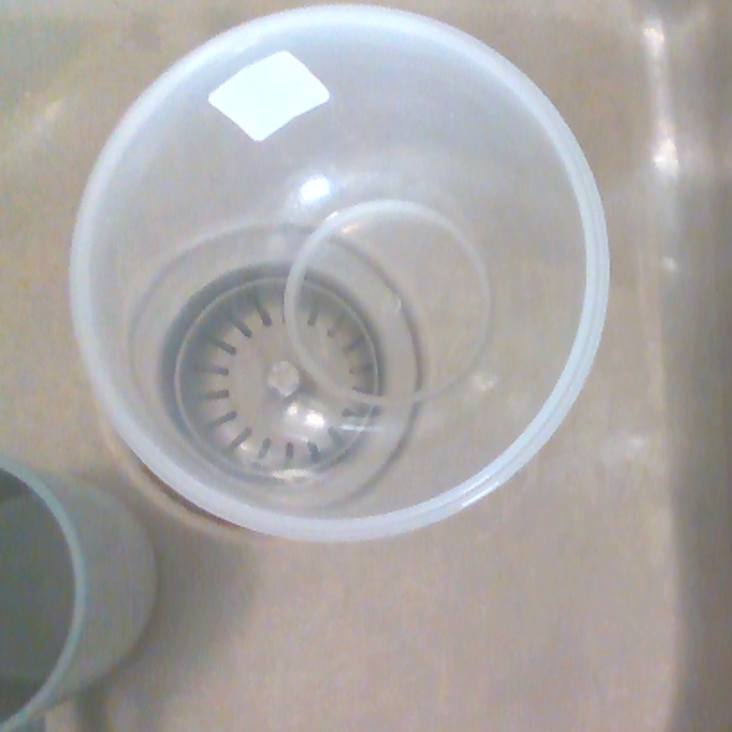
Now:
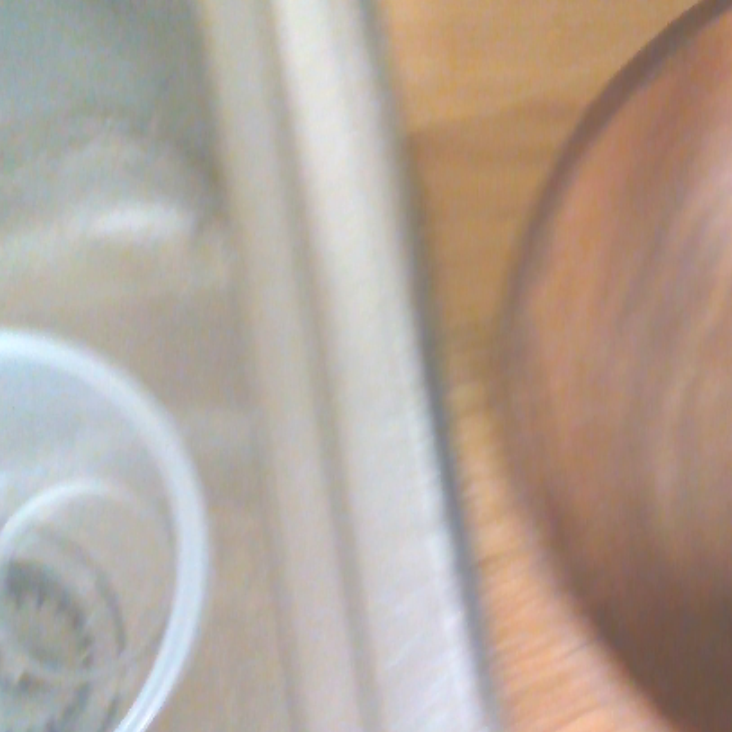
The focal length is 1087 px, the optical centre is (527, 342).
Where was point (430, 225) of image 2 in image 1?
out of view
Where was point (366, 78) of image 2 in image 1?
out of view
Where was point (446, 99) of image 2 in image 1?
out of view
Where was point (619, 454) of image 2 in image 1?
out of view
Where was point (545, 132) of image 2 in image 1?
out of view
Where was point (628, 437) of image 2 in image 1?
out of view
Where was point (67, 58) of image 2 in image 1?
out of view
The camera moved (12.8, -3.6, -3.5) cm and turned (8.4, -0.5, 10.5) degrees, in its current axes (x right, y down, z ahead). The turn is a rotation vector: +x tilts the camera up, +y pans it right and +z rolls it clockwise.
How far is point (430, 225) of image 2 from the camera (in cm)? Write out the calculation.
Match in image 1: out of view, so can't triangulate
Estimated depth ≈ 25.3 cm
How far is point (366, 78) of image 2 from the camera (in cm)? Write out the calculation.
Match in image 1: out of view, so can't triangulate
Estimated depth ≈ 26.0 cm
